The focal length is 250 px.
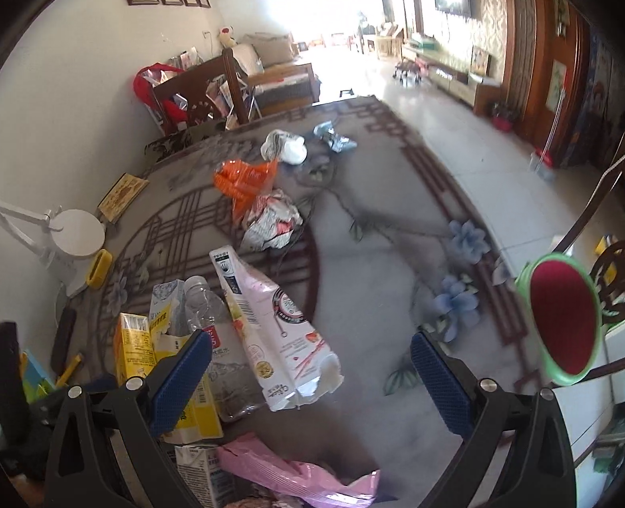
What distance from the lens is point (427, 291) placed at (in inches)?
9.84

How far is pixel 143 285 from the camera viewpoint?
1.127 feet

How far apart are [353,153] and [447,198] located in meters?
0.182

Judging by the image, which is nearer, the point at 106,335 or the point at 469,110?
the point at 106,335

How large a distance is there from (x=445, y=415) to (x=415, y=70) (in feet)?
11.750

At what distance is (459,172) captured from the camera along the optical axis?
4.499ft

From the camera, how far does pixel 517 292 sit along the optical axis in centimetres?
21.9

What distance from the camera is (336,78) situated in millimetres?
2703

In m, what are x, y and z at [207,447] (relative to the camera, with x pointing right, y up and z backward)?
(-0.101, -0.185, -0.165)

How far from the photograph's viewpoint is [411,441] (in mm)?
169

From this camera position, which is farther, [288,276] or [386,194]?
[386,194]

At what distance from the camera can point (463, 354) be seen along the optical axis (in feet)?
0.667

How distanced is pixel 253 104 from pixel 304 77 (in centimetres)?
53.0

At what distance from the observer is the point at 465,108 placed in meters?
1.869

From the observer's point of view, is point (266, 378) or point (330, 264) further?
point (330, 264)

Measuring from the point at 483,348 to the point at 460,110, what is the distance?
2.630 metres

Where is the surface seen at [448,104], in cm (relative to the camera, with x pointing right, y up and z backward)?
(143.3, 160.1, -194.5)

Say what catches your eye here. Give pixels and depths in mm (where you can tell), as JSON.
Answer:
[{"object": "book", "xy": [123, 192], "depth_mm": 559}, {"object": "yellow holder", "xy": [98, 269]}, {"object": "white lamp", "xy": [77, 232]}, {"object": "white cup", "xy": [290, 150], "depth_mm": 392}, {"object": "crumpled wrapper", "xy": [270, 224], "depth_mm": 287}, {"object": "orange bag", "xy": [247, 180], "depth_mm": 363}]
